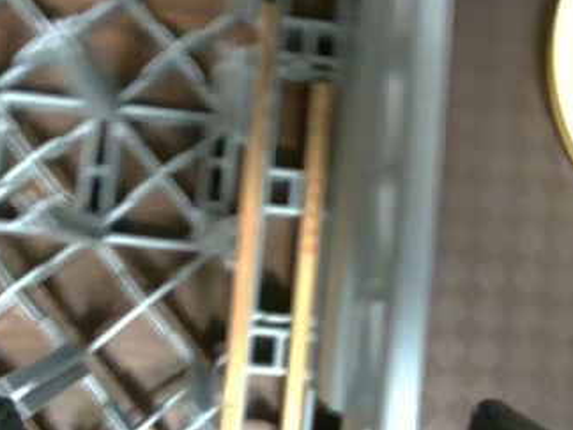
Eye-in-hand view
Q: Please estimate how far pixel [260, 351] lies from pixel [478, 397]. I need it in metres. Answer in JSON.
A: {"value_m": 0.100}
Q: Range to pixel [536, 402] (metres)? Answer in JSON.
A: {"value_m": 0.263}
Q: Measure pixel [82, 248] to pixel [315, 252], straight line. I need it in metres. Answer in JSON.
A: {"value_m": 0.101}
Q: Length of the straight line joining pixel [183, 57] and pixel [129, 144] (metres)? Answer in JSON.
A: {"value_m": 0.043}
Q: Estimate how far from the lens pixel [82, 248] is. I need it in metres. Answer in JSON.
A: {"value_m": 0.243}
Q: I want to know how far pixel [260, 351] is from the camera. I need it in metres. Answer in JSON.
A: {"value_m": 0.242}
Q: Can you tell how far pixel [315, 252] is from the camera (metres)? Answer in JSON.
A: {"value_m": 0.241}
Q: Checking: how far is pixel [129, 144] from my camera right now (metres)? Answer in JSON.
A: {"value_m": 0.240}
